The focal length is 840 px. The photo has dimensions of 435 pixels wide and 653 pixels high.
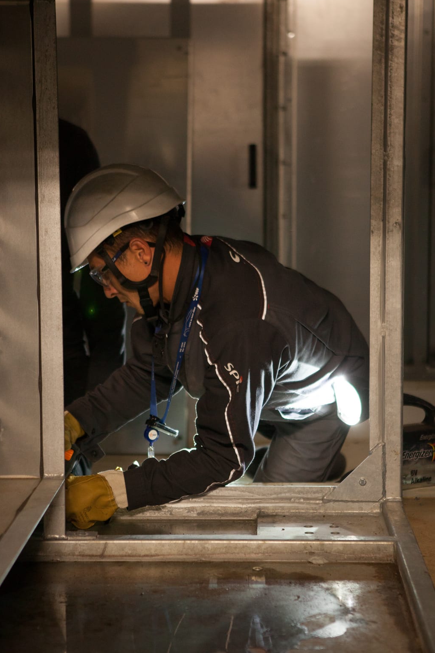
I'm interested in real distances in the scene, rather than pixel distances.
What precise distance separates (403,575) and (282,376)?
2.49 ft

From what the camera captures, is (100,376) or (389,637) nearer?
(389,637)

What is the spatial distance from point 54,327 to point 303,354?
76 cm

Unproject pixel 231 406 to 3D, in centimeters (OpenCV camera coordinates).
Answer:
(3, 20, 209)

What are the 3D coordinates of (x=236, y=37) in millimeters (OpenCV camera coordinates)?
(97, -1480, 4324)

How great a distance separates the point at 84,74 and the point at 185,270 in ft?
7.05

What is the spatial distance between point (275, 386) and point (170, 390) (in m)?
0.38

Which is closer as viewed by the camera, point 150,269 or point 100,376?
point 150,269

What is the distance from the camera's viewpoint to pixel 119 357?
3819 millimetres

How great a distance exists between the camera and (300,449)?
9.42 ft

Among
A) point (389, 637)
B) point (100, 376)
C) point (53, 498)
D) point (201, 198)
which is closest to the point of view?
point (389, 637)

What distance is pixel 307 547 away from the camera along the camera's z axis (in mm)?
2028

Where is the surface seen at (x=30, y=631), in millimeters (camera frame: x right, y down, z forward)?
(-383, 626, 1716)

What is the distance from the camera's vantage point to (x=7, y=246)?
2.07 m

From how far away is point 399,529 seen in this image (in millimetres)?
2060

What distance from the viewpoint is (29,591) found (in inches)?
74.3

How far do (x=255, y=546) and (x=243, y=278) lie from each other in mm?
698

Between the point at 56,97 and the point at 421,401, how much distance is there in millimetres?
1532

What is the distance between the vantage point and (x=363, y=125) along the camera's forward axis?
4.56 meters

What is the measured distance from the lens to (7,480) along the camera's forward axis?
2.12 m

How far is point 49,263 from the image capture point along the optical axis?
207cm

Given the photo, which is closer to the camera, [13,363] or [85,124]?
[13,363]

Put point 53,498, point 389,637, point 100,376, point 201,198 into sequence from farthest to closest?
point 201,198 → point 100,376 → point 53,498 → point 389,637
